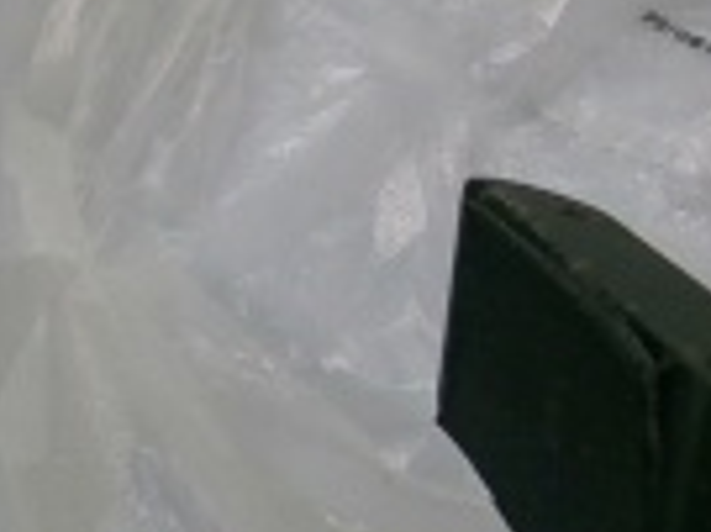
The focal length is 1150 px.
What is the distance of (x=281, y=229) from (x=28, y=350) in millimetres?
49

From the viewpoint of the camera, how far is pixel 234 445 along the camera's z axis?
0.597ft

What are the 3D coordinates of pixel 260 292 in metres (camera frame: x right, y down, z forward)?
(-0.017, 0.004, 0.198)

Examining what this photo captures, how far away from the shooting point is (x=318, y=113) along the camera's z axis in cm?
21.9

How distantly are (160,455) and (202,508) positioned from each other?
0.037 ft

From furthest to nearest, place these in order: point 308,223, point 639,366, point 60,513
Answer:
point 308,223 → point 60,513 → point 639,366

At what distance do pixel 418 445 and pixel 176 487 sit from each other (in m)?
0.038

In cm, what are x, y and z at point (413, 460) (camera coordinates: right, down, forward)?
(0.8, 2.9, 18.0)

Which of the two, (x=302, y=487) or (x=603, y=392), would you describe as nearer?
(x=603, y=392)

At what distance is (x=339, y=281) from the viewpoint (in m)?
0.199

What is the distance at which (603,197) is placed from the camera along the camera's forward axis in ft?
0.690

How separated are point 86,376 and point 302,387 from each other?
3.6cm

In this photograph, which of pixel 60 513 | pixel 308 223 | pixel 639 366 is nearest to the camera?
pixel 639 366

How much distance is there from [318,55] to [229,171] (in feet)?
0.107

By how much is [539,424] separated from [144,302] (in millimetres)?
113

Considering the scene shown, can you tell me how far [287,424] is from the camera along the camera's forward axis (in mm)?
184

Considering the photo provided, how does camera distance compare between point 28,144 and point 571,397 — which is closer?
point 571,397

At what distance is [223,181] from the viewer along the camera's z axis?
21.1cm

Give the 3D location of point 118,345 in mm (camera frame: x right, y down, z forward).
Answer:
(-40, 14, 192)

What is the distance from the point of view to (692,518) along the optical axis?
0.080 meters

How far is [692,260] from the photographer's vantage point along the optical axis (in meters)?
0.202

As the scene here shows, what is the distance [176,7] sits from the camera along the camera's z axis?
21.0cm

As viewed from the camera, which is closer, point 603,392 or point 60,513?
point 603,392
